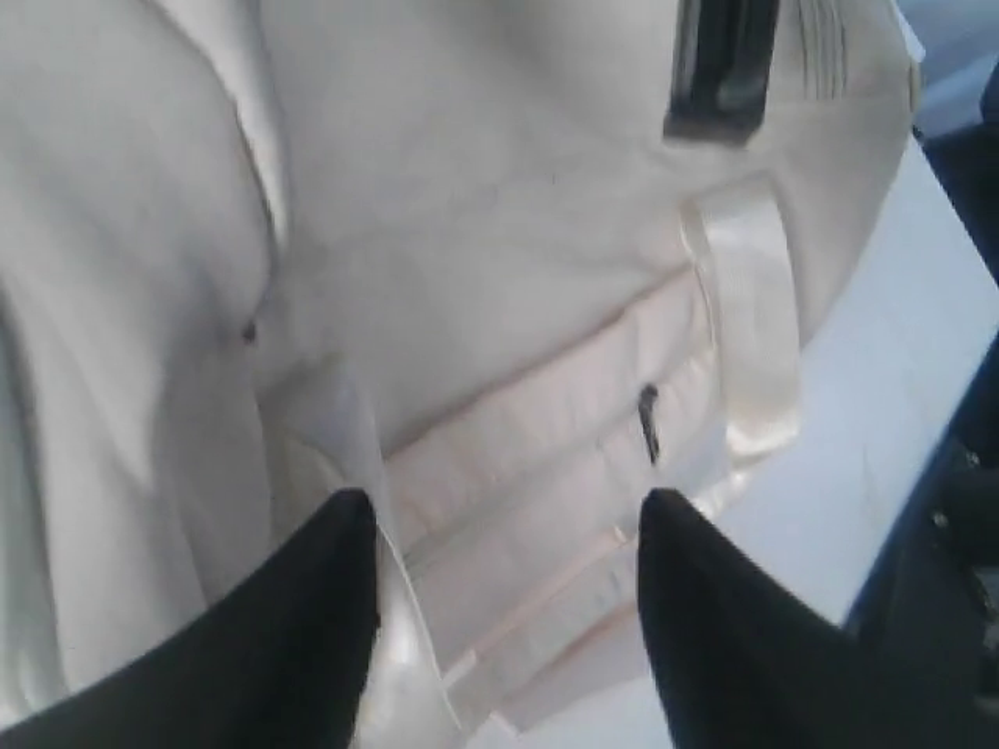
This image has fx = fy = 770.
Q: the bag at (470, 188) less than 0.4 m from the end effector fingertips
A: Yes.
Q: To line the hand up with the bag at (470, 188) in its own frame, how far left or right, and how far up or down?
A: 0.012 m left / 0.023 m up.
